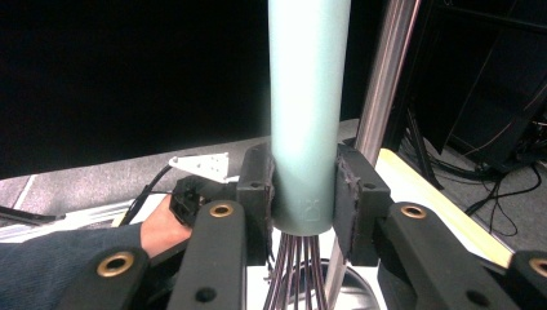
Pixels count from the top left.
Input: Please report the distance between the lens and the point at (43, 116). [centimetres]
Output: 108.5 centimetres
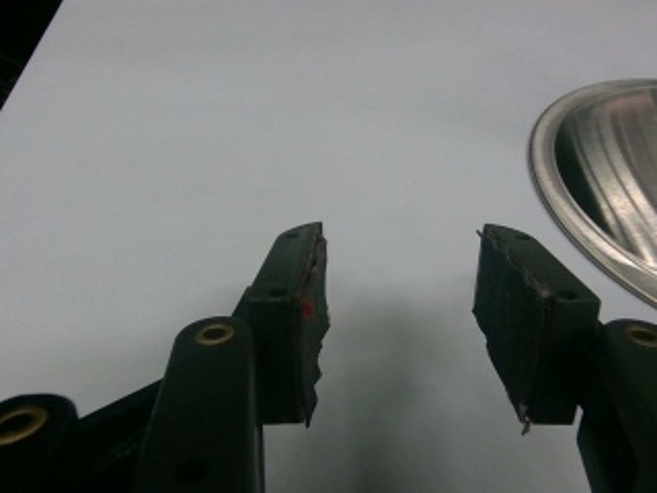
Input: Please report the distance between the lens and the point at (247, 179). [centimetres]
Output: 17.4 centimetres
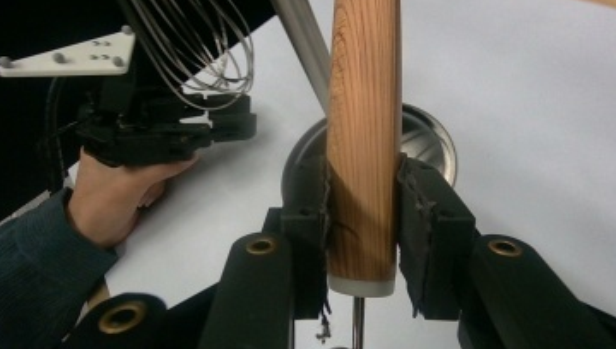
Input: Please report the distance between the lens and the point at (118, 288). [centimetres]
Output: 33.9 centimetres
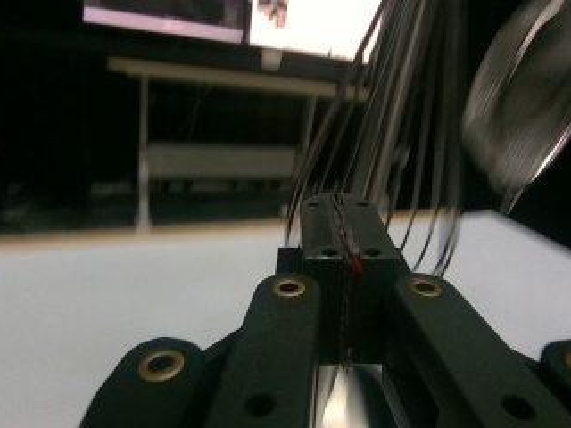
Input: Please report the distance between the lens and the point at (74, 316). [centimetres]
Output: 31.3 centimetres
